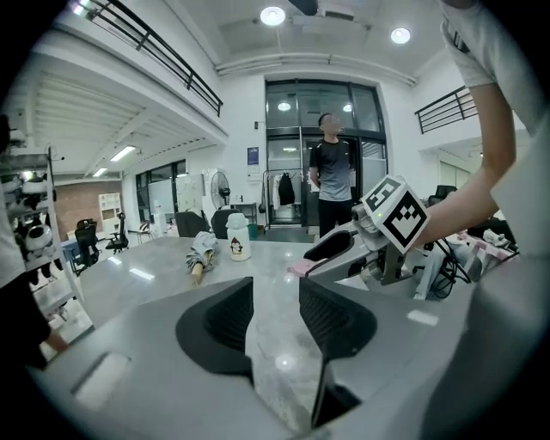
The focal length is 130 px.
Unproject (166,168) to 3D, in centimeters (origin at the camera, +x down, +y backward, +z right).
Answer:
(-166.4, -354.8, -384.4)

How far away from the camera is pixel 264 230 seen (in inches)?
125.26

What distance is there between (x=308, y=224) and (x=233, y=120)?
3488 mm

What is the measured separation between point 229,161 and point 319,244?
3.481m

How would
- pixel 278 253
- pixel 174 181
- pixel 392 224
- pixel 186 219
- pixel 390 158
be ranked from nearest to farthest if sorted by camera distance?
pixel 392 224, pixel 278 253, pixel 186 219, pixel 390 158, pixel 174 181

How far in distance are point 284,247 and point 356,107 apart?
453.6 centimetres

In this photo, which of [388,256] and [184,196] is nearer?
[388,256]

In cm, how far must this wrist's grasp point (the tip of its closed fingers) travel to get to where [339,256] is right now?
10.4

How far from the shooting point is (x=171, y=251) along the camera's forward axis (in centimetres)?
55.2

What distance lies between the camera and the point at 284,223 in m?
3.528

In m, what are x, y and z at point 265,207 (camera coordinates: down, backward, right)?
(-0.231, -3.282, -0.274)

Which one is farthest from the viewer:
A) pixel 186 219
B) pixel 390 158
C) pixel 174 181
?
pixel 174 181

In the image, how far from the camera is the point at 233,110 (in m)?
2.830

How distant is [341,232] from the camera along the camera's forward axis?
8.57 inches

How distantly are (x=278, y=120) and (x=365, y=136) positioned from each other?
2.431 metres

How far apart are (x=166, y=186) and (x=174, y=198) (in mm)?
581

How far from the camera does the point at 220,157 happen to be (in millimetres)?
3095

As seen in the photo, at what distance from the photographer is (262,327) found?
0.214 meters

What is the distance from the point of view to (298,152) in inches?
125.68

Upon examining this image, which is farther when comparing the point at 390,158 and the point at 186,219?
the point at 390,158

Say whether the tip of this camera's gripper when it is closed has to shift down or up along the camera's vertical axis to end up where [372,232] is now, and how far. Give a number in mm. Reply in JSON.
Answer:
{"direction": "up", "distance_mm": 32}

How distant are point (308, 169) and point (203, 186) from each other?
2.695 m

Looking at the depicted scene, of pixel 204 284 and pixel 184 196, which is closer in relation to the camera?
pixel 204 284

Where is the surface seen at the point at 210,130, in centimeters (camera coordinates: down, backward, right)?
(-185.7, -230.0, -141.0)

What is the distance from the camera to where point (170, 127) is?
2007 millimetres

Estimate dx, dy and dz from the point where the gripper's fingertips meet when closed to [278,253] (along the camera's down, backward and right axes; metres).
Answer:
(0.108, -0.434, 0.001)

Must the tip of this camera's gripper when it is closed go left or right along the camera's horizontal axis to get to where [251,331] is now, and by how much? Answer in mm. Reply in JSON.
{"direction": "left", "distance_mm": 58}
